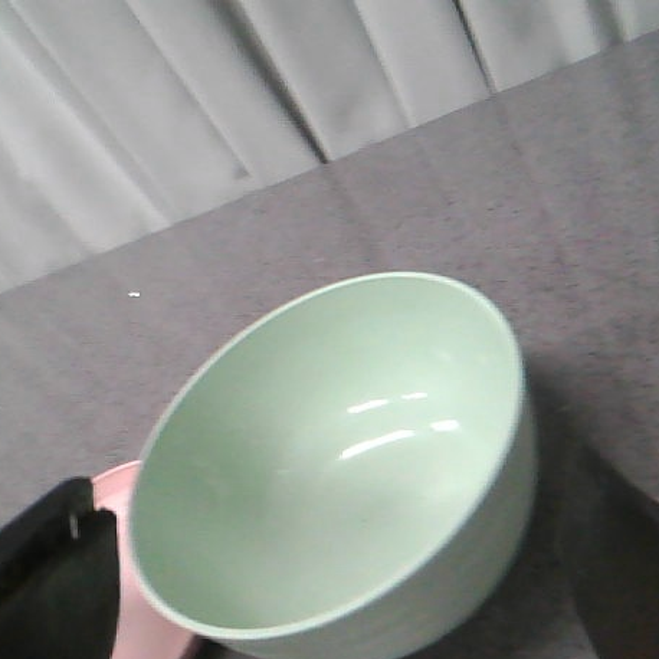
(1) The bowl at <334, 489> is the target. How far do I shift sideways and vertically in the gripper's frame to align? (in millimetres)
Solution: right 4, down 155
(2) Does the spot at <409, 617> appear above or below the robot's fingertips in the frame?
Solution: below
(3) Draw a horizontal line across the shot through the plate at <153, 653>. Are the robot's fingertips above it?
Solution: yes
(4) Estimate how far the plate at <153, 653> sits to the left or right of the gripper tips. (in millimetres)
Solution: left 96
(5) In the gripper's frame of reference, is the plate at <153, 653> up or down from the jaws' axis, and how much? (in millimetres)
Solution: down 235
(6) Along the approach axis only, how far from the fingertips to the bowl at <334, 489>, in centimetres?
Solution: 24.6
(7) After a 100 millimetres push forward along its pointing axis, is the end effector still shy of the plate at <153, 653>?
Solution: yes
